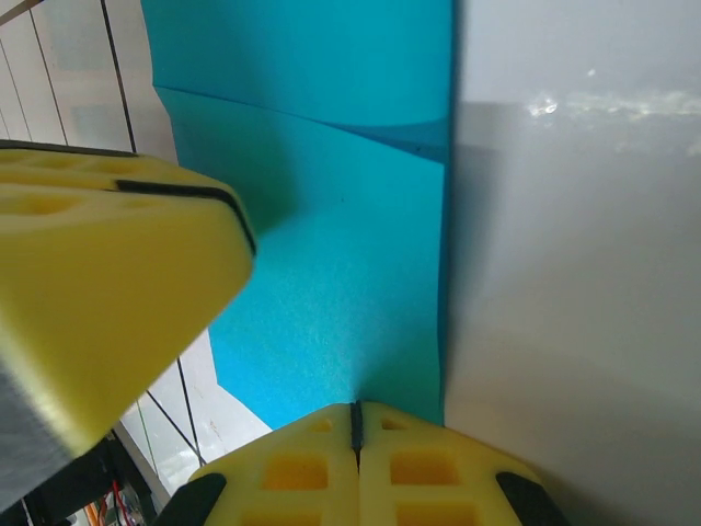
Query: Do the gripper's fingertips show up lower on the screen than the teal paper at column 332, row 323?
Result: yes
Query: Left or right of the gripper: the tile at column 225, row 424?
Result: left
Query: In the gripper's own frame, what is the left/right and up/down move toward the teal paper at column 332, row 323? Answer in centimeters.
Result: left: 0.6, up: 2.1
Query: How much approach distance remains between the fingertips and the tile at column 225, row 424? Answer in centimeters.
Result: 5.5
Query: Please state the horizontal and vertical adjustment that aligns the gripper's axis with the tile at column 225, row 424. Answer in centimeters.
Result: left: 5.1, down: 5.7
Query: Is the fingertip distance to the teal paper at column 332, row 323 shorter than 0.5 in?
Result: no
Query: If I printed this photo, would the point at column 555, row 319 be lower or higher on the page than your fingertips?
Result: higher
